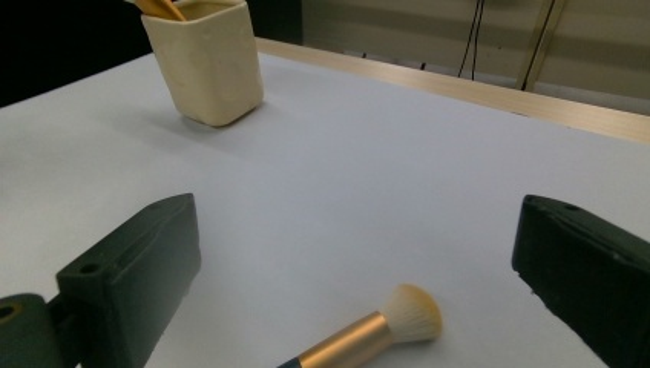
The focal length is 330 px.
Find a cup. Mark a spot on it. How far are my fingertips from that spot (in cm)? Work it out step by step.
Where the fingertips would meet: at (350, 203), depth ≈ 11.2 cm
Cup: at (206, 62), depth ≈ 30.4 cm
Ahead = object depth - fingertip depth = 30.4 - 11.2 = 19.2 cm
Right of the fingertips ≈ -11.7 cm
Down from the fingertips ≈ -11.8 cm
Distance = √(ahead² + right² + down²) = √(19.2² + (-11.7)² + (-11.8)²) = 25.4 cm
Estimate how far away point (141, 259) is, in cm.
6.5
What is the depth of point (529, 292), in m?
0.192
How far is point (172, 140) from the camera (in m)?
0.343
